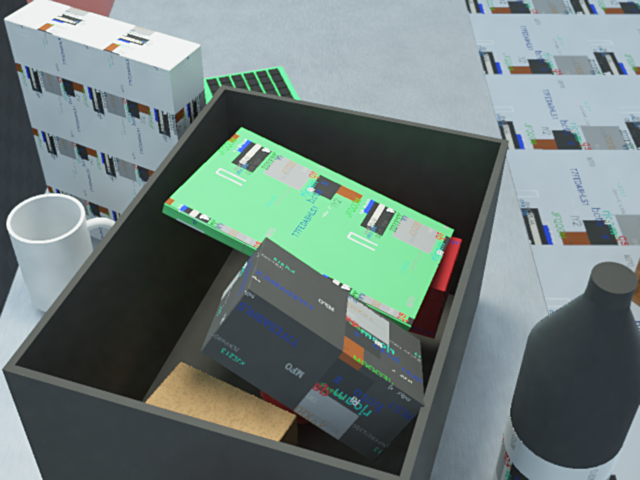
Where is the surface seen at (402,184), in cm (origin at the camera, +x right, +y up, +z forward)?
(8.6, 5.8, 91.0)

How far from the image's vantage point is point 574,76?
2763mm

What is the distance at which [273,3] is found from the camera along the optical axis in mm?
1508

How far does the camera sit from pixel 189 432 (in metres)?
0.602

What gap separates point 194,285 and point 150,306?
106 mm

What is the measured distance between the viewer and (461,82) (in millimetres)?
1326

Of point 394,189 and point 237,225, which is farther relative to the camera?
point 394,189

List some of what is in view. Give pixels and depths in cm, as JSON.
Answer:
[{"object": "box", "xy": [318, 350], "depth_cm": 59.6}]

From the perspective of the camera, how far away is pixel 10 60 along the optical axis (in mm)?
1932

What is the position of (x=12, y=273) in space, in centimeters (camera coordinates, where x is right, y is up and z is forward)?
(-68.6, -7.5, 195.1)

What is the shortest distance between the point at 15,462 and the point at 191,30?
2.717 feet

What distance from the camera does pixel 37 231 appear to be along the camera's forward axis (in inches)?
38.42

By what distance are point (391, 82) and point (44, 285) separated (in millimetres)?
628

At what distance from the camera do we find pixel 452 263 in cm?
81.6

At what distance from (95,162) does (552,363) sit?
573mm

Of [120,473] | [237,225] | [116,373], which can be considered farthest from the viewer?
[116,373]

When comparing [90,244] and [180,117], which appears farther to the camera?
[90,244]

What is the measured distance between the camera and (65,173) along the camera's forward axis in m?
1.008
